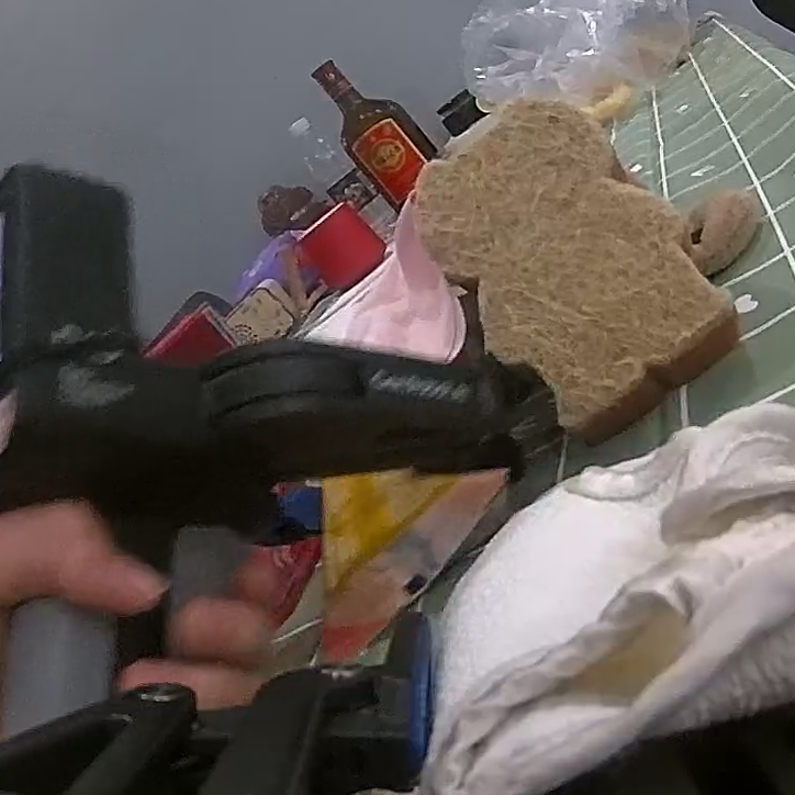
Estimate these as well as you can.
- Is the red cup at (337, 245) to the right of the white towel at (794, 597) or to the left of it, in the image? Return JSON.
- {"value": "left"}
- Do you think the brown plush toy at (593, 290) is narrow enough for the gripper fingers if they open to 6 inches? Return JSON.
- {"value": true}
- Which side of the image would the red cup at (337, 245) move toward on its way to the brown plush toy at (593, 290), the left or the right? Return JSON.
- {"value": "right"}
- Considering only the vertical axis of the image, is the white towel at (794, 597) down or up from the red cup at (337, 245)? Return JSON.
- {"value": "down"}
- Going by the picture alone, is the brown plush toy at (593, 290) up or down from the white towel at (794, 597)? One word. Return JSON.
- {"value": "up"}
